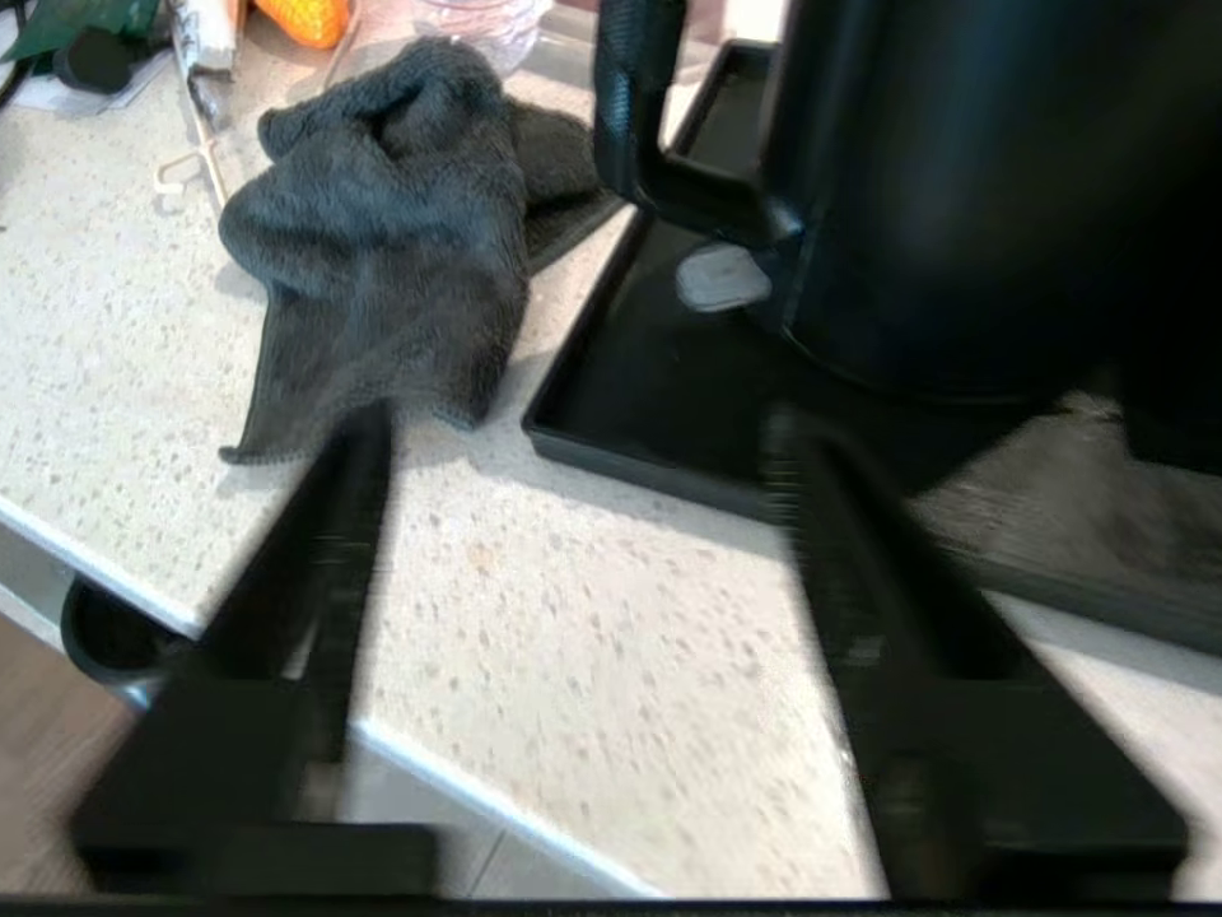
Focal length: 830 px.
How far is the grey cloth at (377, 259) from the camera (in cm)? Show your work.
Real size ≈ 17.6 cm
Edges: (249, 463), (494, 74)
Size in pixels = √((494 − 249)² + (463 − 74)²) = 460 px
Depth = focal length × real size ÷ size in pixels = 830 × 17.6 ÷ 460 = 31.8 cm
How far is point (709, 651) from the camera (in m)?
0.235
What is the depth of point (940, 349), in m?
0.251
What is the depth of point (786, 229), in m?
0.250
